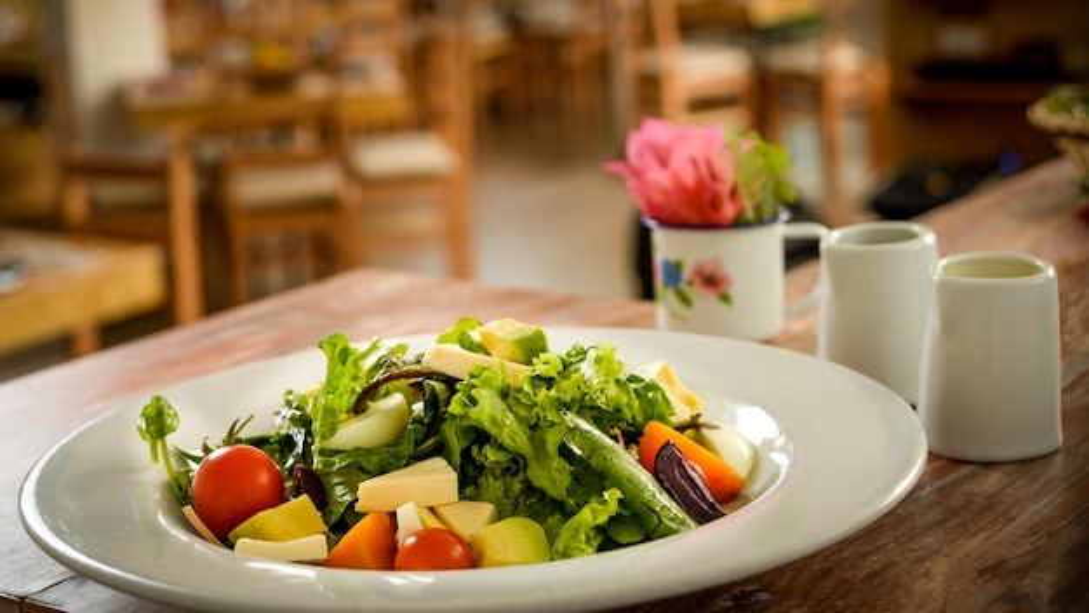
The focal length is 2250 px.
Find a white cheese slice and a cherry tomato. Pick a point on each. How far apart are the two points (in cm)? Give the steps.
White cheese slice: pixel (468, 361), depth ≈ 69.9 cm
Cherry tomato: pixel (235, 486), depth ≈ 68.2 cm
Gap in the image plane ≈ 7.9 cm
Depth gap = 69.9 − 68.2 = 1.7 cm
Total distance = √(gap in the image plane² + depth gap²) = √(7.9² + 1.7²) = 8.1 cm
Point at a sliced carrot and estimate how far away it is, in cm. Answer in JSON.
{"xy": [693, 455], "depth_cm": 70.2}
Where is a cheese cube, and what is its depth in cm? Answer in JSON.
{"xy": [409, 486], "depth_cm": 66.4}
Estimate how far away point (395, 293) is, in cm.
101.3
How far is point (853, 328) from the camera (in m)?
0.807
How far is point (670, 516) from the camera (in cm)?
65.8
